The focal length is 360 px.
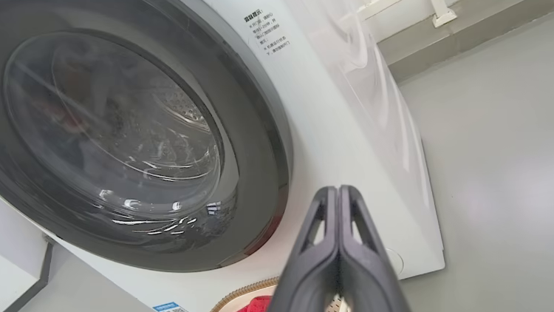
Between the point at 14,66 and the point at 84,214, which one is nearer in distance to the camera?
the point at 14,66

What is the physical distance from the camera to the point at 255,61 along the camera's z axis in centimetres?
40.4

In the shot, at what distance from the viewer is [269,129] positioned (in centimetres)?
41.1

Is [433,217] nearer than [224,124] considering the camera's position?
No

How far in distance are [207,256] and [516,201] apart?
0.53m

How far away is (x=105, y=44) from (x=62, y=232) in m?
0.34

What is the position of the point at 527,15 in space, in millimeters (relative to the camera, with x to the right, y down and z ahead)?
(797, -449, 1045)

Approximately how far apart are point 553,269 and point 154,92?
606 millimetres

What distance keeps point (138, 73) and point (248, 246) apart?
0.28m

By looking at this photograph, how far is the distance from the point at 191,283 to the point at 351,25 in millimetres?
556

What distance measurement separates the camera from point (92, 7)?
376 millimetres

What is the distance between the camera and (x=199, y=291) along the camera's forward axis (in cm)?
73.6

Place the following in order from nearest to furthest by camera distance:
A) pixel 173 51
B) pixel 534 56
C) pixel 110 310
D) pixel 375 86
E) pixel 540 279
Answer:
1. pixel 173 51
2. pixel 540 279
3. pixel 375 86
4. pixel 534 56
5. pixel 110 310

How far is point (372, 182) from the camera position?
487 millimetres

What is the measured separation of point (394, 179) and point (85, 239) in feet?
1.63

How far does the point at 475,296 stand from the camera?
519mm

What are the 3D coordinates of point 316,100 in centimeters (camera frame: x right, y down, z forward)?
(4.6, -6.6, 42.8)

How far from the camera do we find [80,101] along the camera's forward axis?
54.7 centimetres

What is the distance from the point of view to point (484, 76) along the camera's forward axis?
95.2cm

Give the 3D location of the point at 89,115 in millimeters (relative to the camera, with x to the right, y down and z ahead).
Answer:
(-273, -60, 564)

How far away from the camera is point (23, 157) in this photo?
0.57m

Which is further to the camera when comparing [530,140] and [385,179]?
[530,140]

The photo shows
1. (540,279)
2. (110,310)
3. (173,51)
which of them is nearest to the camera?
(173,51)
